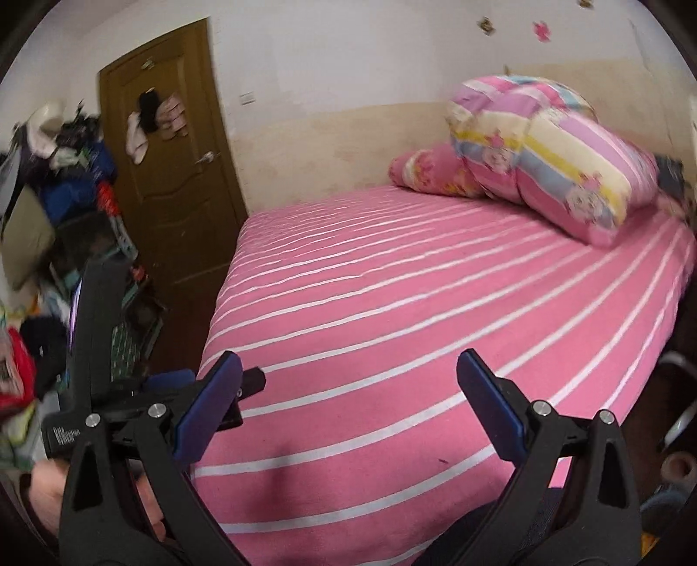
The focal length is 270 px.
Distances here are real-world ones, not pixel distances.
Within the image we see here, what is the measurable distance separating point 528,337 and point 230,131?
6.023 ft

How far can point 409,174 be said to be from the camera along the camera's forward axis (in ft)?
3.774

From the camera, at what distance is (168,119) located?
1.185 m

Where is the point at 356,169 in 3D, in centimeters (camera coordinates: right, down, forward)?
(4.8, -76.6, 175.5)

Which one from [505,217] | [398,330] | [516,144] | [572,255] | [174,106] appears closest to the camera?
[398,330]

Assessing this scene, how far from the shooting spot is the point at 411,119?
1708mm

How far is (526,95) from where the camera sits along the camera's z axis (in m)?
0.475

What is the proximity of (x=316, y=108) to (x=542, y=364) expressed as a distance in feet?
6.009

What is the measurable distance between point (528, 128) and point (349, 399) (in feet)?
2.429

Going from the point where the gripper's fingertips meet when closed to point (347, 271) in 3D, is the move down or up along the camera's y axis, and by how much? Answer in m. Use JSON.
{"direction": "up", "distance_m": 0.055}

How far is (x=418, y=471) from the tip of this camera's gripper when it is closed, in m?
0.152

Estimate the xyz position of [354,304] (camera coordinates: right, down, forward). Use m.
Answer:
(0.008, 0.039, 0.434)

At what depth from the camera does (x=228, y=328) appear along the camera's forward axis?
0.435 meters

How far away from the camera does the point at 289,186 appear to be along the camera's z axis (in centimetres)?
168.3

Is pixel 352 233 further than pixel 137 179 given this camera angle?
No

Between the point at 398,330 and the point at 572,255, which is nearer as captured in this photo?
the point at 398,330

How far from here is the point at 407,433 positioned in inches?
8.61

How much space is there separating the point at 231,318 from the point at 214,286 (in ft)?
4.843

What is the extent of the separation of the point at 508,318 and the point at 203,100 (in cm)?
190.0

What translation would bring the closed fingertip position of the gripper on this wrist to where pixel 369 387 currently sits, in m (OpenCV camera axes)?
(0.021, 0.080, 0.146)

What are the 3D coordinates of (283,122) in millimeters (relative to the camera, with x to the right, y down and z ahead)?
(-425, -1023, 1502)

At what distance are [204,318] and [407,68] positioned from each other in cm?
232.0

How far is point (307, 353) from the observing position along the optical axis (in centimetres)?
34.3

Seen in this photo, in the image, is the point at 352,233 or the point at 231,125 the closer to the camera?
the point at 352,233

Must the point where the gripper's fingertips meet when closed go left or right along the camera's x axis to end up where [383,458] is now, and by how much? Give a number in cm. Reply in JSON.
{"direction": "right", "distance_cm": 3.0}

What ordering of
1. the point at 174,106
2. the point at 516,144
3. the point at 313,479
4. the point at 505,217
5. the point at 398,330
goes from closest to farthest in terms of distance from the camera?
the point at 313,479, the point at 398,330, the point at 516,144, the point at 505,217, the point at 174,106

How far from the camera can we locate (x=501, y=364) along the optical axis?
258 mm
